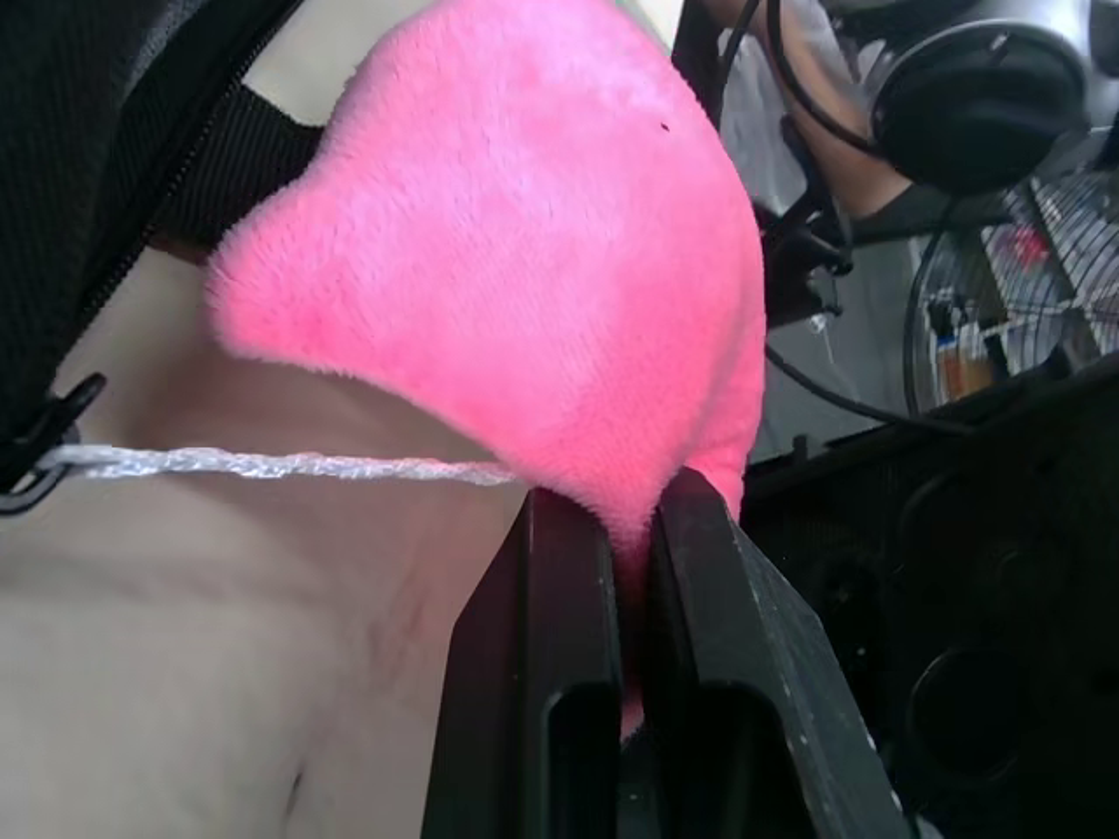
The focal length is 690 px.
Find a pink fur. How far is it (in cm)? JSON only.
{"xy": [514, 243], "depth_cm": 7.7}
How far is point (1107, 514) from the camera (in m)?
0.19
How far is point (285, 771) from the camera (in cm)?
9.0
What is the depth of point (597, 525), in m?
0.07
